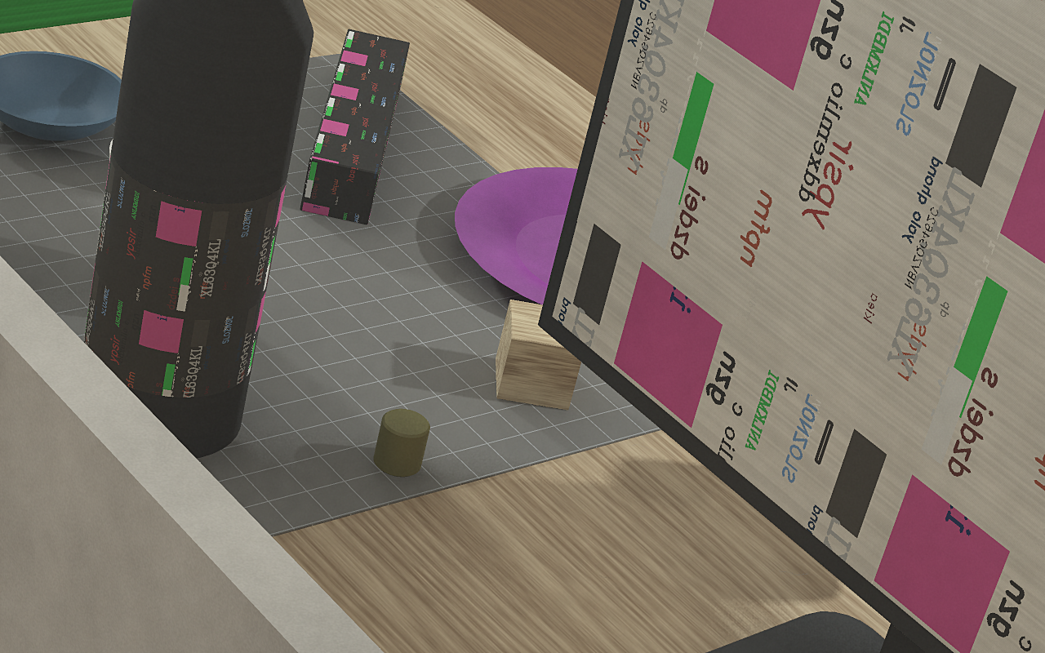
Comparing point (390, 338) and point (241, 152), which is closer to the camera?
point (241, 152)

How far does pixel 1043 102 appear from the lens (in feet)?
3.349

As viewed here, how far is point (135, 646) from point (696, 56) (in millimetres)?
568

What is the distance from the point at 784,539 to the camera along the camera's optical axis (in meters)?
1.348

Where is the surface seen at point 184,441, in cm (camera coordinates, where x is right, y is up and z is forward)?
(-17.4, -5.9, 128.5)

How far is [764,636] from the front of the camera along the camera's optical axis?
1.255 m

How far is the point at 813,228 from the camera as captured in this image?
1135 millimetres

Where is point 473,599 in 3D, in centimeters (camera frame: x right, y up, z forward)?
(-2.4, -13.6, 124.7)

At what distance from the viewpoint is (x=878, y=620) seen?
1304 millimetres

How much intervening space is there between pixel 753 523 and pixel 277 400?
26.7 centimetres

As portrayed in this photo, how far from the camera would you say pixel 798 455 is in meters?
1.171

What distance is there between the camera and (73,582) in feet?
2.297

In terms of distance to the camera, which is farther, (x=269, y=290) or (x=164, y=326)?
(x=269, y=290)

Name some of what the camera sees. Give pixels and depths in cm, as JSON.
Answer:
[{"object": "cylinder", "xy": [402, 442], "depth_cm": 130.7}, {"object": "bowl", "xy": [56, 95], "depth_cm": 158.0}]

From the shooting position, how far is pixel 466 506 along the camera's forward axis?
131.2 centimetres

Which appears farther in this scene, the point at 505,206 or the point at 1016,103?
the point at 505,206

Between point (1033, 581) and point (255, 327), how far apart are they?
1.399 feet

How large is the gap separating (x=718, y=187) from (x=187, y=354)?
0.284 metres
